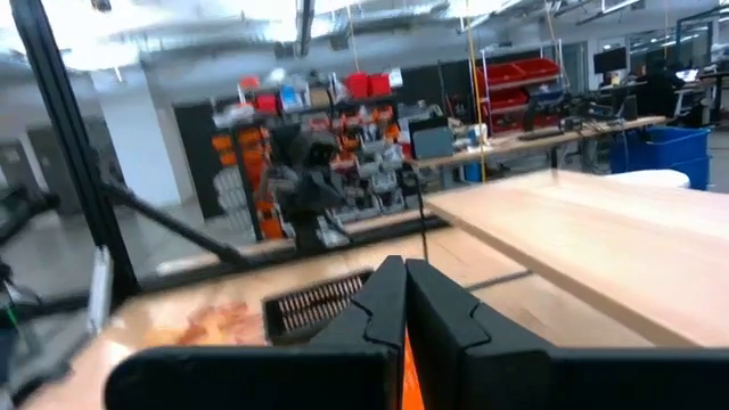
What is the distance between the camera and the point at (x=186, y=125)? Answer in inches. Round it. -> 135 inches
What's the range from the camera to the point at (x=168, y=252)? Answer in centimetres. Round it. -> 306 centimetres
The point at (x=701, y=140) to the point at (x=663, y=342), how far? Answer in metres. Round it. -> 3.21 metres
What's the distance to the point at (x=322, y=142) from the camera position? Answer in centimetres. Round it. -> 59 centimetres
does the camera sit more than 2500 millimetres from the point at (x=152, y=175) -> yep
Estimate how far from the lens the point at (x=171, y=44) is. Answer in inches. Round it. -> 145 inches
